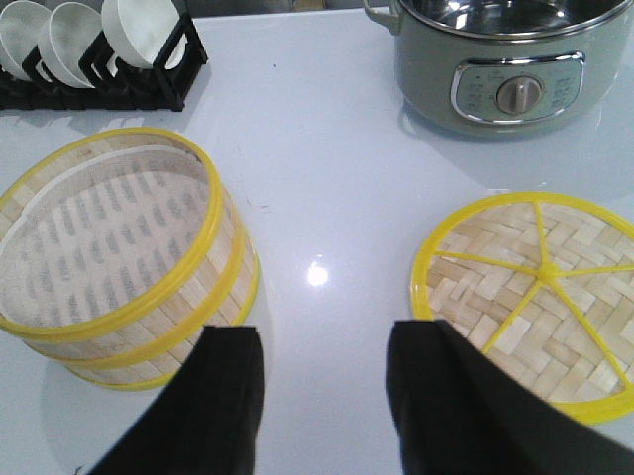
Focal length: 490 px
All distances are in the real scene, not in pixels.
Q1. So how far is pixel <218, 418> from pixel <158, 127>?
A1. around 655 mm

Q2. How far into the scene is pixel <158, 127>, counting from the camera?
A2. around 678 mm

Q3. Report the depth value at pixel <218, 418>.
A3. around 78 mm

Q4. Say whether pixel <501, 137> is located less than 400 mm from the camera that shot this.
A4. no

Q5. What is the depth value of pixel <511, 312>?
A5. around 402 mm

Q6. Along the viewing direction, how far away is pixel <511, 47>?
A6. around 445 mm

Q7. Estimate depth: pixel <179, 331>.
A7. around 407 mm

Q8. Does pixel <607, 100> sit beyond the 320 mm mark from the camera?
A8. yes

